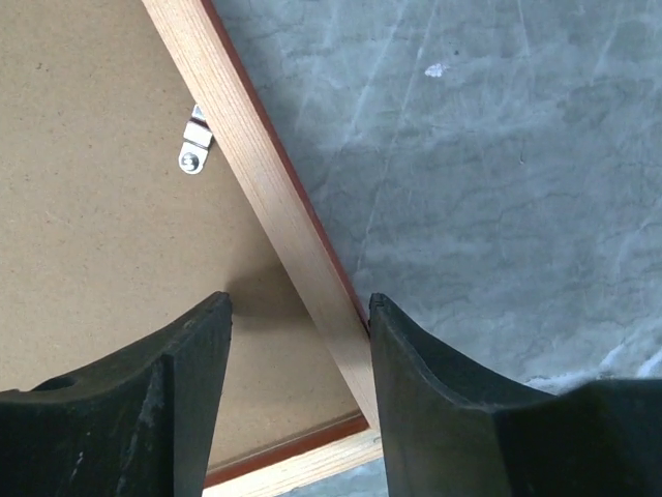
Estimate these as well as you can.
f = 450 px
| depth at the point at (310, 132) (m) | 0.14 |
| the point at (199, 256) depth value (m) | 0.15 |
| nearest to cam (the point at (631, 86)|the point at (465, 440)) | point at (465, 440) |
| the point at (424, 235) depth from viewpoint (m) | 0.16 |
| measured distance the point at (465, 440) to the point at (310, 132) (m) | 0.11 |
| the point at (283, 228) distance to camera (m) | 0.14 |
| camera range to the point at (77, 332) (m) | 0.16 |
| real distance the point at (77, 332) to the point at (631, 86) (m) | 0.20 |
